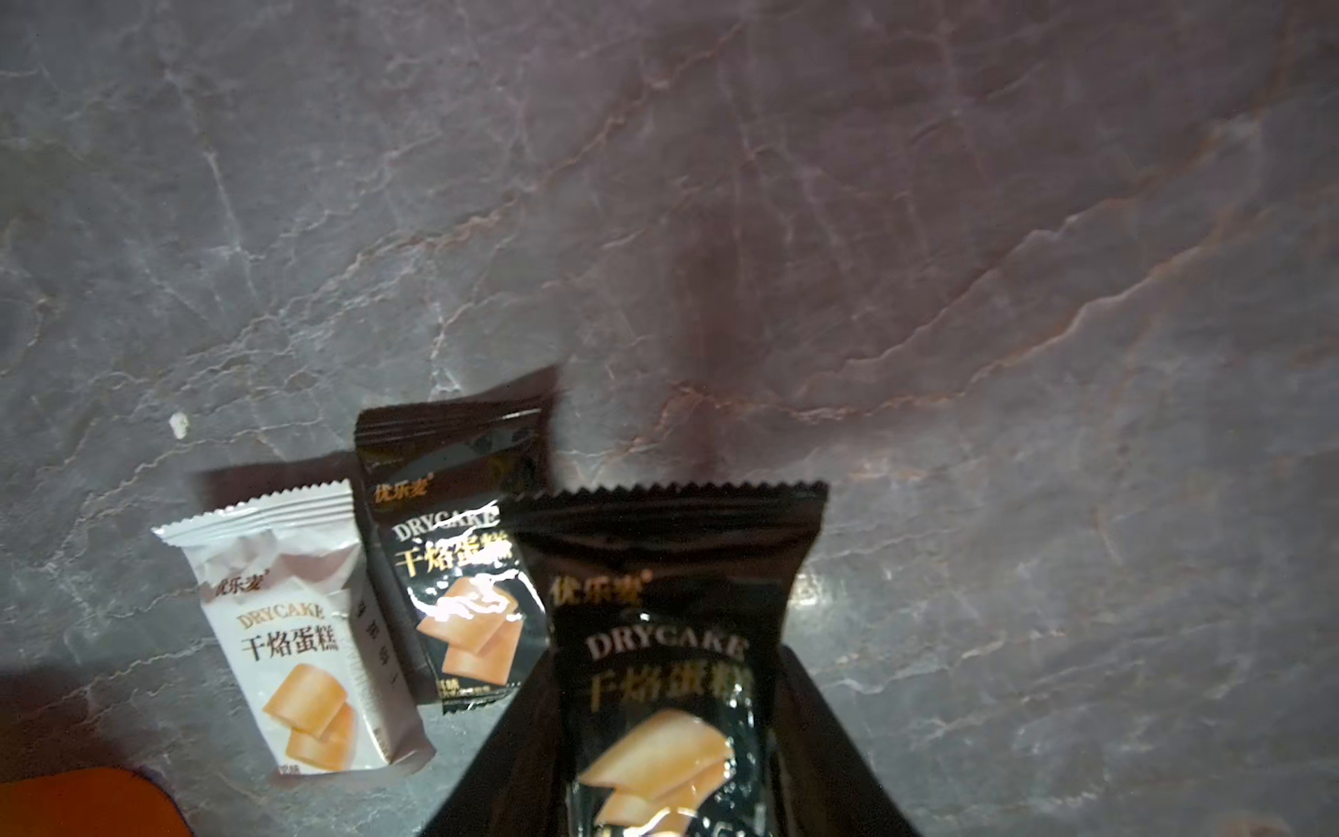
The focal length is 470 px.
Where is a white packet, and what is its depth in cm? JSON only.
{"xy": [276, 559], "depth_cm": 13.1}
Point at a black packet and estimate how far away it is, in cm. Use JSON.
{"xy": [443, 455], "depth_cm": 12.2}
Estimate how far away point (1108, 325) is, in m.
0.118
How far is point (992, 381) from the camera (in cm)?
12.2
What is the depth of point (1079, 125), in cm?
10.7
